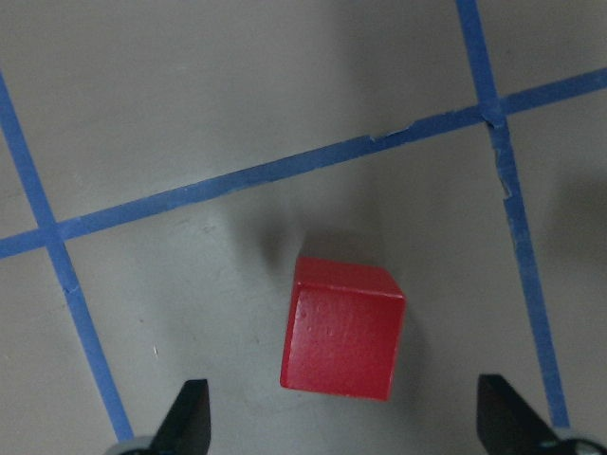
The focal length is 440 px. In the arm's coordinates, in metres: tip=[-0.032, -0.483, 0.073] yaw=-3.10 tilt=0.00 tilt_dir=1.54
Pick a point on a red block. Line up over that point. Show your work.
Red block: at (346, 315)
Where the gripper would land: (335, 355)
Offset right in the picture ~ 0.005 m
Offset up in the picture ~ 0.018 m
Picture right, in the arm's axes = (cos(yaw), sin(yaw)) = (cos(-3.10), sin(-3.10)) = (-0.999, -0.042)
Picture up, in the arm's axes = (-sin(yaw), cos(yaw)) = (0.042, -0.999)
Move = offset right * picture right + offset up * picture up = 0.005 * (-0.999, -0.042) + 0.018 * (0.042, -0.999) = (-0.004, -0.018) m
Target = tip + move = (-0.032, -0.483) + (-0.004, -0.018) = (-0.036, -0.501) m
Distance to move = sqrt((-0.004)**2 + (-0.018)**2) = 0.018 m
Lined up before the move (within 0.02 m)? 0.018 < 0.02, so yes
